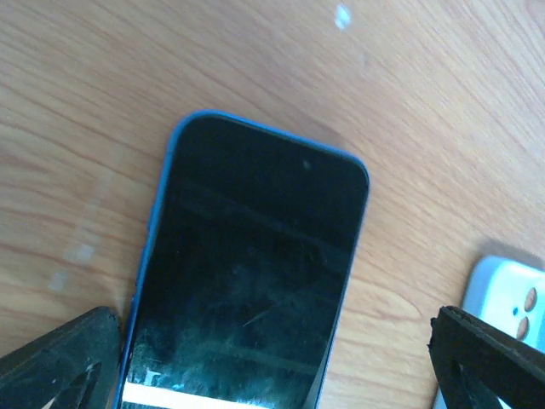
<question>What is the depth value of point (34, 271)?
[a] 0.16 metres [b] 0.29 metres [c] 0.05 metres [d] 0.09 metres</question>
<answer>[d]</answer>
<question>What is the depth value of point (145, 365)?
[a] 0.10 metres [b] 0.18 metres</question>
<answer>[a]</answer>
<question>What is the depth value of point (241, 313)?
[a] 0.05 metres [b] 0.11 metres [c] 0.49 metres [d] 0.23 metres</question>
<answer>[b]</answer>
